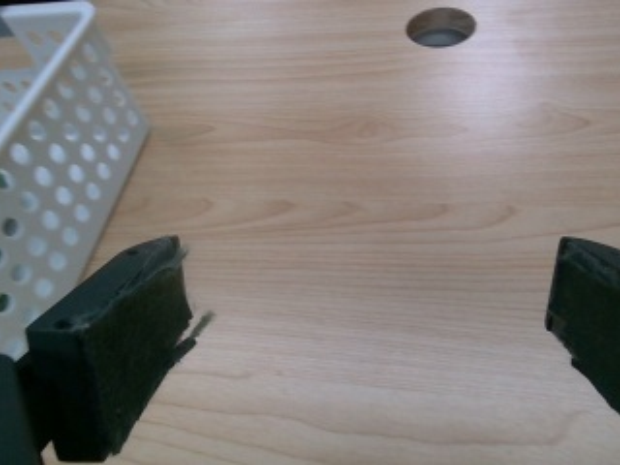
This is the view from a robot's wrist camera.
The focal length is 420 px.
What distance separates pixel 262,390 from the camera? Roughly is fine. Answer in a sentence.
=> Measured from the camera, pixel 262,390 is 185 mm away.
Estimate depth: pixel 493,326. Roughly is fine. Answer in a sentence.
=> Along the camera's viewing axis, pixel 493,326 is 179 mm out.
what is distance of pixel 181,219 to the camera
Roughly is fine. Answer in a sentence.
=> The depth of pixel 181,219 is 247 mm.
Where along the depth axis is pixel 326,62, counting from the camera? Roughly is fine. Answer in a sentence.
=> From the viewpoint of this photo, pixel 326,62 is 300 mm away.
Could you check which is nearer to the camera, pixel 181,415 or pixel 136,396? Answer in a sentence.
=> Depth-wise, of pixel 181,415 and pixel 136,396, the nearer is pixel 136,396.
